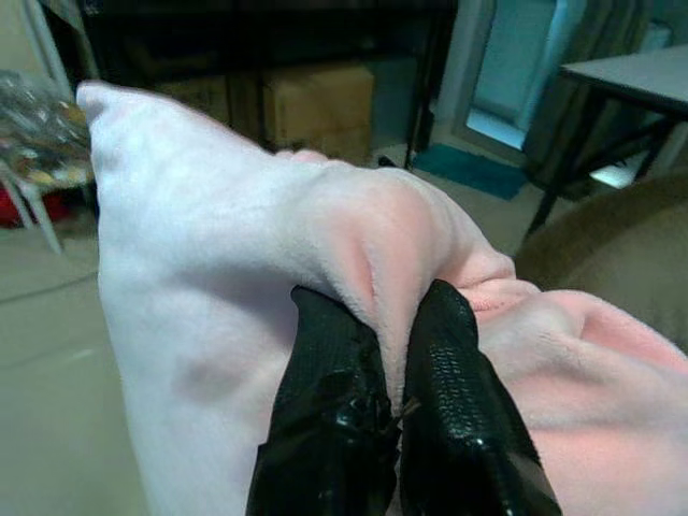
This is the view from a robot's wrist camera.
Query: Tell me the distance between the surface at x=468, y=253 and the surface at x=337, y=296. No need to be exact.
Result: 6 centimetres.
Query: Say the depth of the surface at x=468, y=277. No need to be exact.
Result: 12 centimetres.
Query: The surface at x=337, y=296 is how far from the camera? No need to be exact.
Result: 7 centimetres.
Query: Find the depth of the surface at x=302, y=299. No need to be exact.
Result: 8 centimetres.
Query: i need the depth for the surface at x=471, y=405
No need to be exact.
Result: 6 centimetres.
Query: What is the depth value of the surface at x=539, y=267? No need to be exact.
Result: 54 centimetres.
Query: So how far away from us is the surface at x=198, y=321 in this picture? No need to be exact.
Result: 13 centimetres.
